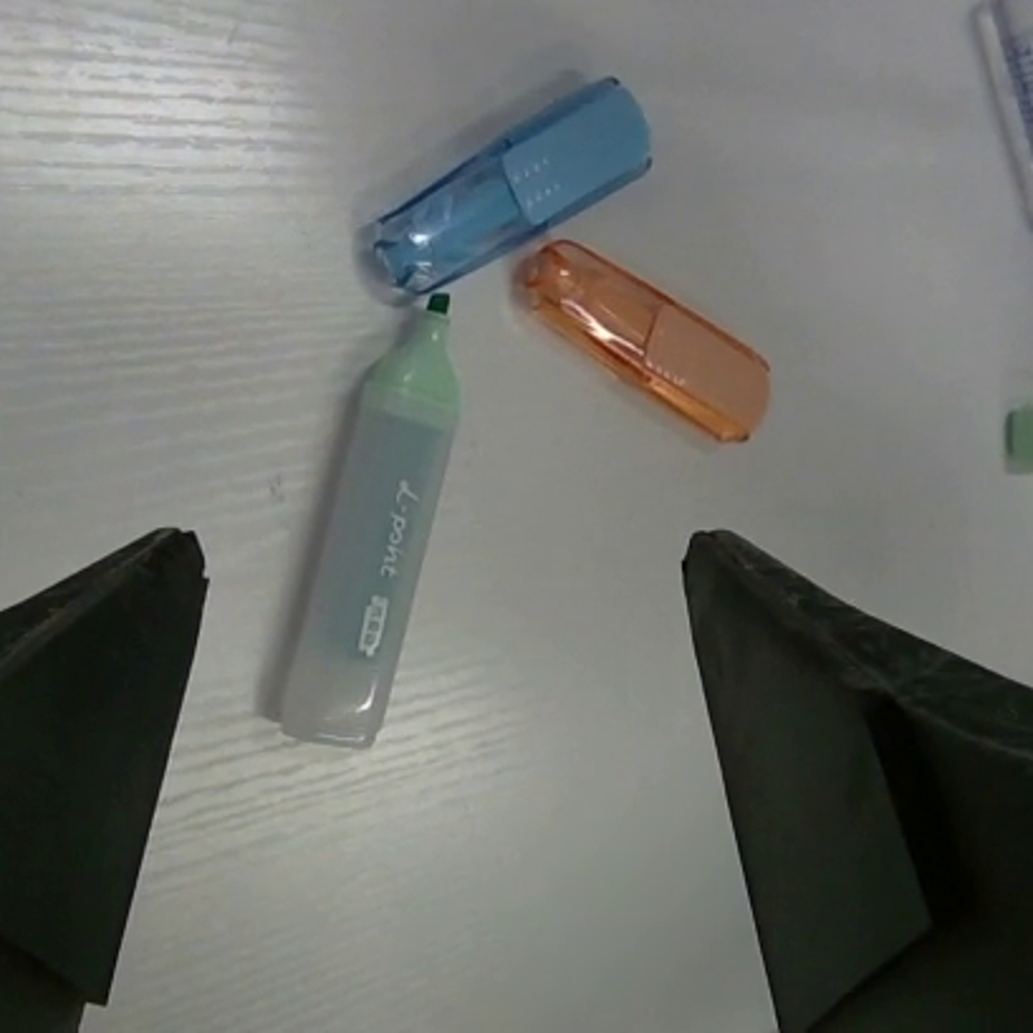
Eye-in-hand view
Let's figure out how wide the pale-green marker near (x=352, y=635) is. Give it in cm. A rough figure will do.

roughly 2 cm

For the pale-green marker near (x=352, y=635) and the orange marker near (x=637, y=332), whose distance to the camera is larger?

That would be the orange marker.

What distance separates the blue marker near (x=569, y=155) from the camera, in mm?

239 mm, roughly.

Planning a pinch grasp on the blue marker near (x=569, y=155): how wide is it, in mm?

Around 24 mm, I'd say.

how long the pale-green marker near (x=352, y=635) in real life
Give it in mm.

close to 102 mm

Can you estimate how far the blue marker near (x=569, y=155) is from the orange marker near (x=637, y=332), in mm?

That's roughly 48 mm.

